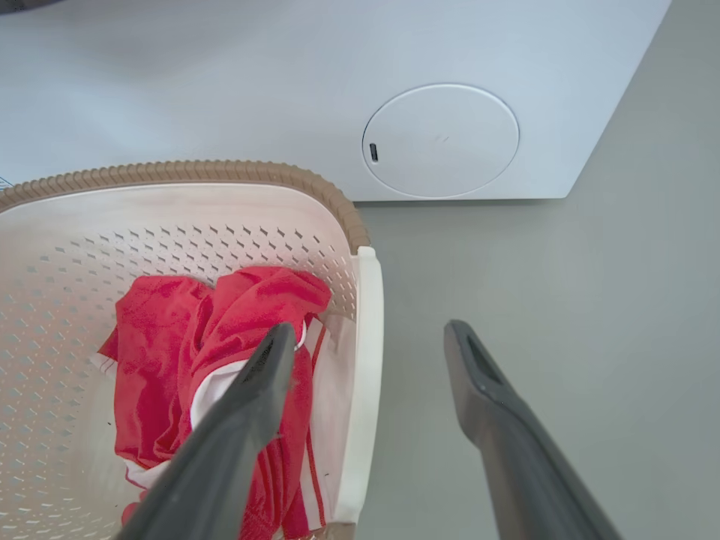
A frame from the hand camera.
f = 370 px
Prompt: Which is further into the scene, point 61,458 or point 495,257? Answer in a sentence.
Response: My answer is point 495,257.

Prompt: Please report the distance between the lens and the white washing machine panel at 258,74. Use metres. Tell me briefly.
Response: 0.276 meters from the camera.

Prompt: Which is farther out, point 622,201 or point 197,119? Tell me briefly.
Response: Looks like point 622,201.

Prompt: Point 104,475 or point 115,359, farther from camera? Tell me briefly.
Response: Point 115,359.

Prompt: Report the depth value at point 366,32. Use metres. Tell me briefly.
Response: About 0.251 meters.

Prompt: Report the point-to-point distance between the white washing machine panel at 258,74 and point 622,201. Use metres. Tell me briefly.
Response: Approximately 0.368 meters.

